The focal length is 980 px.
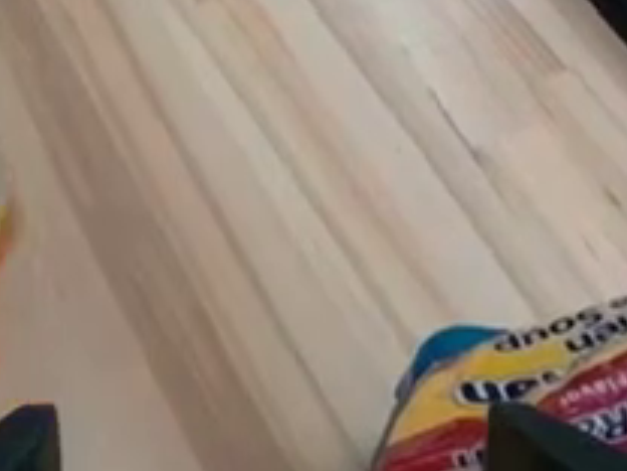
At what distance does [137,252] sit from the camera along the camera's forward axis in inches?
13.97

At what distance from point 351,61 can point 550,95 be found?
0.091 metres

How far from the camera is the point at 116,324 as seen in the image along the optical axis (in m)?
0.336

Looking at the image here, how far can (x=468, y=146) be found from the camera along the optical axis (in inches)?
16.72

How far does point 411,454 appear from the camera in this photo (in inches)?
8.79

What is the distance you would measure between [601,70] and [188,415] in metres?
0.264

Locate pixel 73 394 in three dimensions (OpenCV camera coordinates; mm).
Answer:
(-80, 53, 318)

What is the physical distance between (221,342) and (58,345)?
5.7cm

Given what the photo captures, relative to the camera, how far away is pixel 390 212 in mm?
395

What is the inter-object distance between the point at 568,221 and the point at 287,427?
6.17 inches

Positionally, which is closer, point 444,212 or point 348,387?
point 348,387

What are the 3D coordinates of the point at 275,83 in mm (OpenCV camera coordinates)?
(-17, -64, 417)

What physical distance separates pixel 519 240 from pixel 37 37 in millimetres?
213

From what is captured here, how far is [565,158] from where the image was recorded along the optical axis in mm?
435

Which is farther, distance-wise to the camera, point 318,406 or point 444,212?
point 444,212

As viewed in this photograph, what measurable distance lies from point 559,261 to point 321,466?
0.452ft

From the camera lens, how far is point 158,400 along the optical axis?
32.5 centimetres

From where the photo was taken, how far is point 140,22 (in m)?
0.417

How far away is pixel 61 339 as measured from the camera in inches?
12.90

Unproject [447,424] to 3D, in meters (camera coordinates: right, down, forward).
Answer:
(0.030, 0.044, 0.229)

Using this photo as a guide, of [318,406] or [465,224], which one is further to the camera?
[465,224]
